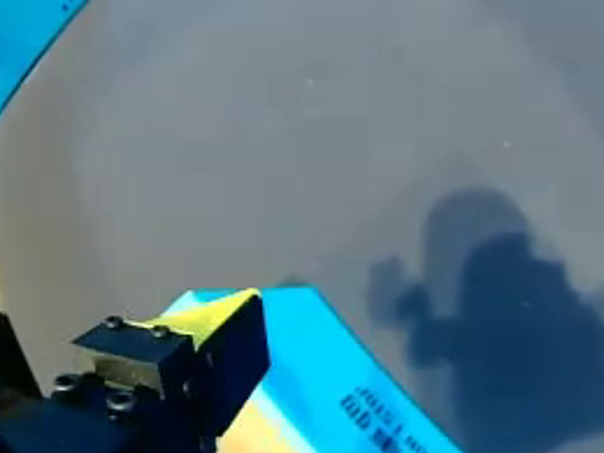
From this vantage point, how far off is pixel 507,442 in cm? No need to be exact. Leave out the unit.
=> 30
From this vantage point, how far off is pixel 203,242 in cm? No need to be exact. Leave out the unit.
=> 39
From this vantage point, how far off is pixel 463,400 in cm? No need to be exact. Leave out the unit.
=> 31
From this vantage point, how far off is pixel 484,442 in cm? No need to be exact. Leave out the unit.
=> 30
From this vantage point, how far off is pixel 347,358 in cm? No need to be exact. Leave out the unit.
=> 31
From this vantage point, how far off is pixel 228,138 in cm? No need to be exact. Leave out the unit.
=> 39
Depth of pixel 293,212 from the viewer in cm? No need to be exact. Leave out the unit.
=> 37
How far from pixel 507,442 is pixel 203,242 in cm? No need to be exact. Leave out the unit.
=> 27
